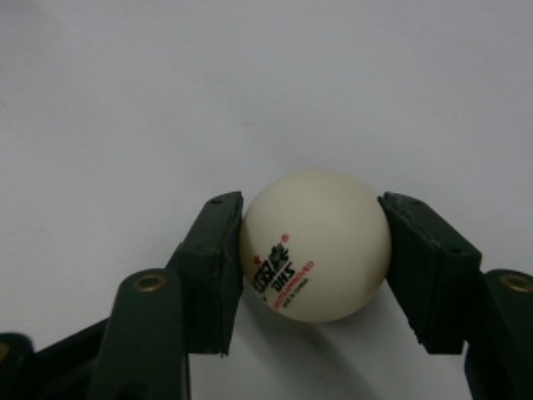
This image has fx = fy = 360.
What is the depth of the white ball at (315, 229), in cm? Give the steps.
True size: about 3.4 cm
Opposite edges: (315, 170), (315, 320)
Size in the image = 320 - 170 = 150 px
Depth = focal length * true size / size in the image = 360 * 3.4 / 150 = 8.2 cm
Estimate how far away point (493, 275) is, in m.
0.068
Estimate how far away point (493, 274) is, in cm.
6.9
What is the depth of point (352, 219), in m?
0.077
